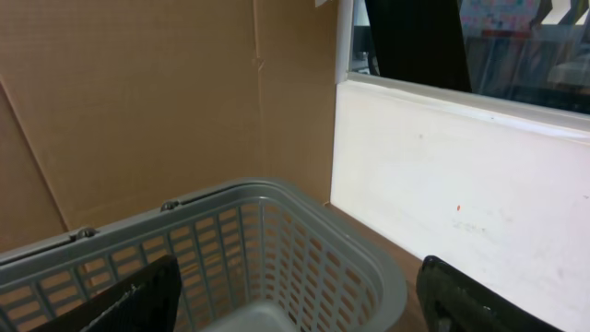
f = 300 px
> What is the distance that the fingertips are from the grey basket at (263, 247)?
Options: 1.425 metres | 0.770 metres | 0.225 metres | 0.416 metres
0.416 metres
